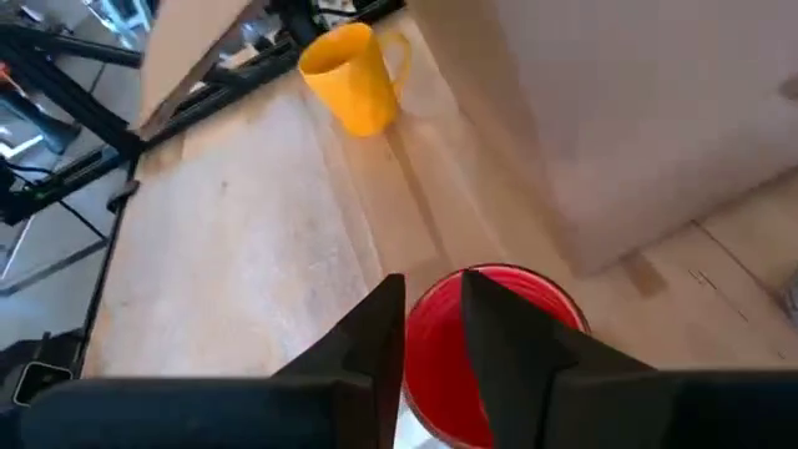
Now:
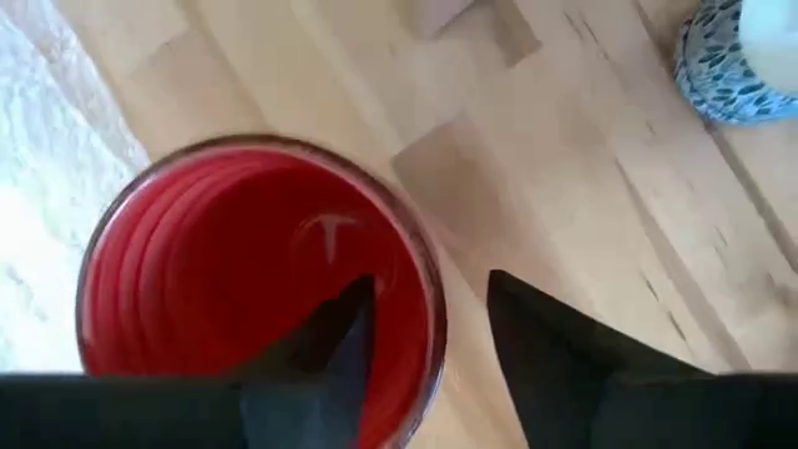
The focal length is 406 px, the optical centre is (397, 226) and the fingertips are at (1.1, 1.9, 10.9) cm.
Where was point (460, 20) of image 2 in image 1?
[607, 269]
